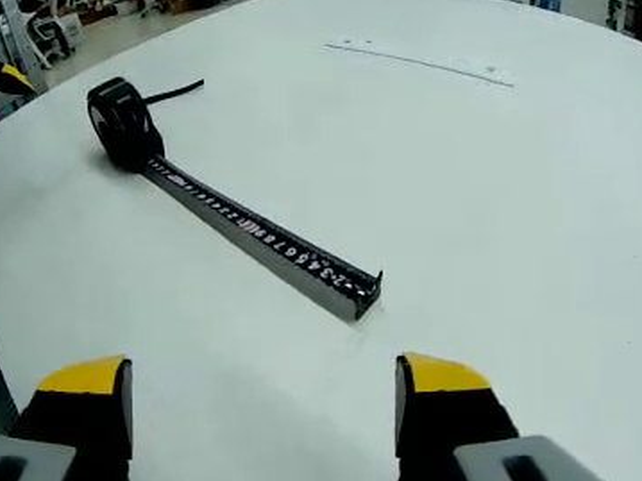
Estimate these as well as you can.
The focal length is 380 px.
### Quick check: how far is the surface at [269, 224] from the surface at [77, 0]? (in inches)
248.5

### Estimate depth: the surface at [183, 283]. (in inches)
9.9

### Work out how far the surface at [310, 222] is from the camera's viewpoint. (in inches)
11.3

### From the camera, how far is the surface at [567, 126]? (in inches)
14.2

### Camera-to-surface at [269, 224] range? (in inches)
10.7

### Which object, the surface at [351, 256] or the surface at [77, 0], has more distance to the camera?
surface at [77, 0]

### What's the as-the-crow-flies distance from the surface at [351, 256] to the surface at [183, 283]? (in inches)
4.7

